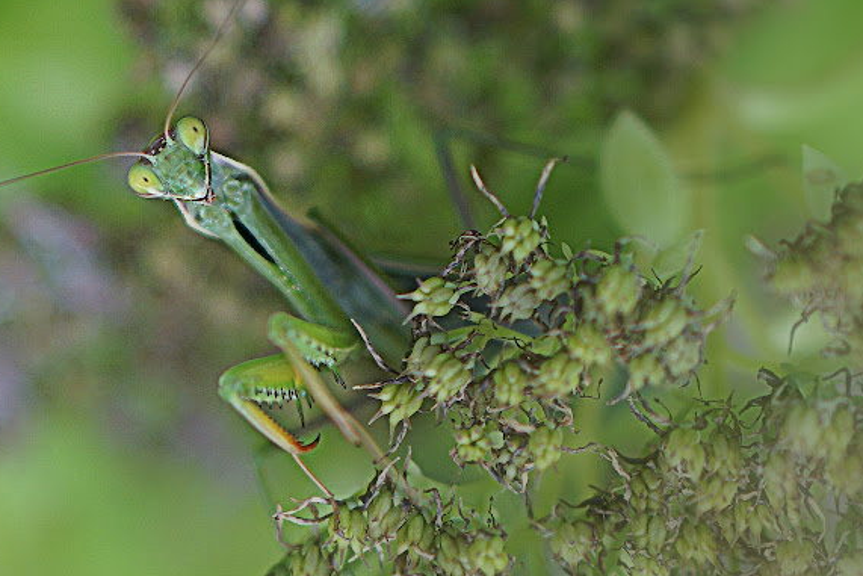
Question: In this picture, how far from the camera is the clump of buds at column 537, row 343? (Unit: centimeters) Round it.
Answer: 8 cm

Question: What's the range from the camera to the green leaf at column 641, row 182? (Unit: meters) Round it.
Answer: 0.09 m

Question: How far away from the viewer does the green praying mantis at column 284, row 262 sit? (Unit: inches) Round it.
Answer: 4 in

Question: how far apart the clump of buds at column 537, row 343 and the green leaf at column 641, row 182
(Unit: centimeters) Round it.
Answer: 2 cm

